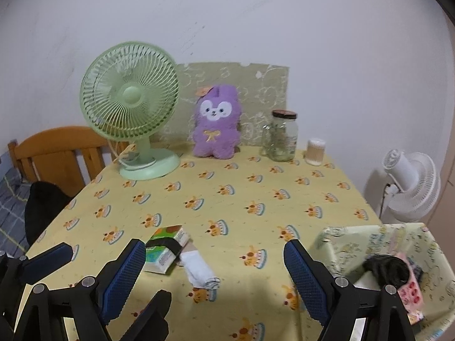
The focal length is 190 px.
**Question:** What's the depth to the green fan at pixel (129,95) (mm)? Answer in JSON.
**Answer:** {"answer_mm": 315}

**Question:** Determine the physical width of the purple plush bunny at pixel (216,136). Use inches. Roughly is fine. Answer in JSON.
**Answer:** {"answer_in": 5}

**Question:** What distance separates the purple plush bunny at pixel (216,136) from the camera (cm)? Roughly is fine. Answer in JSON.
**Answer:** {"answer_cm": 53}

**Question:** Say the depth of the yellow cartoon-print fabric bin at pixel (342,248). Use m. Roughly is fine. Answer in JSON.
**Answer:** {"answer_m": 0.17}

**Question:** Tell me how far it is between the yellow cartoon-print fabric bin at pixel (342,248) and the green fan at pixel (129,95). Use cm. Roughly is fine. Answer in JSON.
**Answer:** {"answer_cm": 42}

